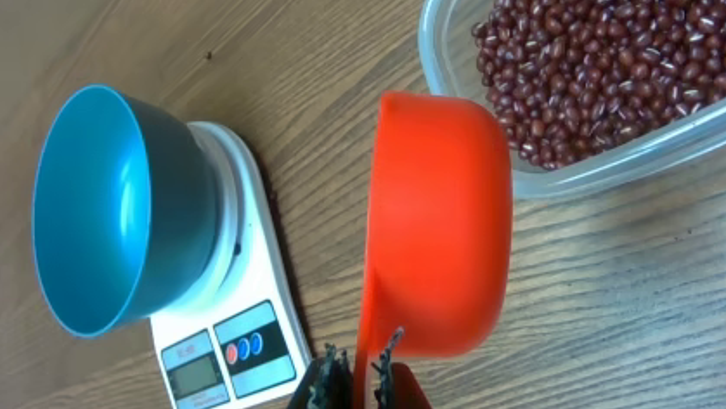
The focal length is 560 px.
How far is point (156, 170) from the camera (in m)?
0.328
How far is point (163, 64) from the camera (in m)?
0.515
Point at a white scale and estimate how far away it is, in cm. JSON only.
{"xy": [229, 333], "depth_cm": 39.9}
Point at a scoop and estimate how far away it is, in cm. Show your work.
Position in the image: (440, 181)
Edges: (364, 292), (500, 304)
Size in the image = sqrt((500 - 364)^2 + (304 - 292)^2) = 137 px
Real size: about 2.6 cm
Depth = focal length * real size / size in the image = 560 * 2.6 / 137 = 10.6 cm
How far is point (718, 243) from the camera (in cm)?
23.9
